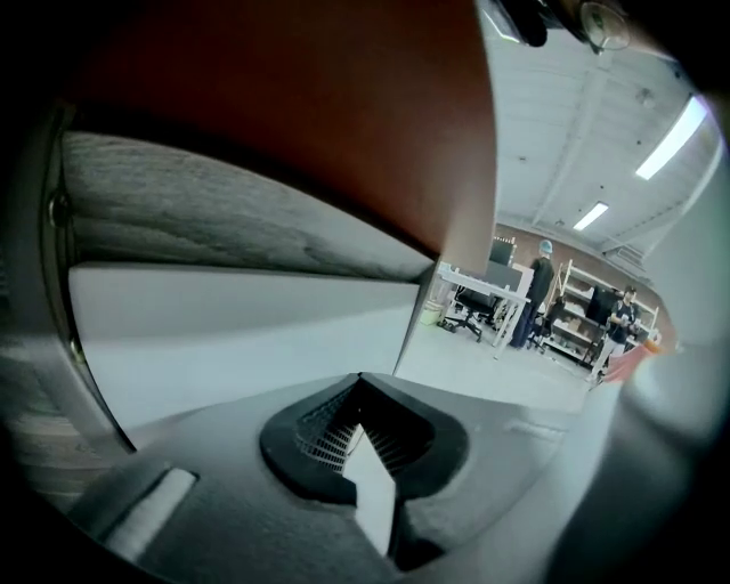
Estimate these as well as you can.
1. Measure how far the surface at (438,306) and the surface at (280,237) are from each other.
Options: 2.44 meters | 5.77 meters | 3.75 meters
2.44 meters
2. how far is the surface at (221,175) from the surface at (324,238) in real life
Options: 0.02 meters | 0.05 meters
0.05 meters
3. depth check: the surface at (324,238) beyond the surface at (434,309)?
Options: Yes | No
No
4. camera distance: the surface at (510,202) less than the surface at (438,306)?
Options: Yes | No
No
